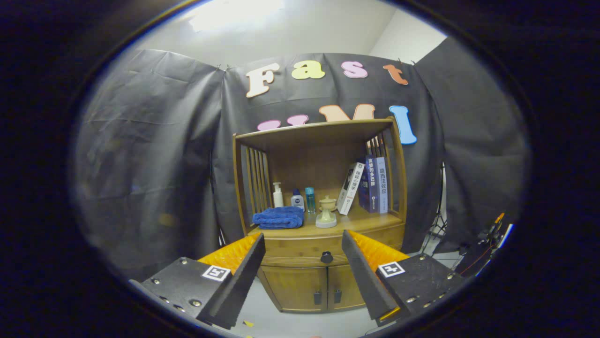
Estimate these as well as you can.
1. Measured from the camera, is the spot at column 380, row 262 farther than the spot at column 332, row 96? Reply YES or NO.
NO
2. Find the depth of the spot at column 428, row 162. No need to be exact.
roughly 781 mm
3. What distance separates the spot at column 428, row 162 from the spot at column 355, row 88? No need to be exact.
roughly 760 mm
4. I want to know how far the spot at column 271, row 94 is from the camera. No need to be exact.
roughly 886 mm
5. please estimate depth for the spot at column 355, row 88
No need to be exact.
roughly 842 mm
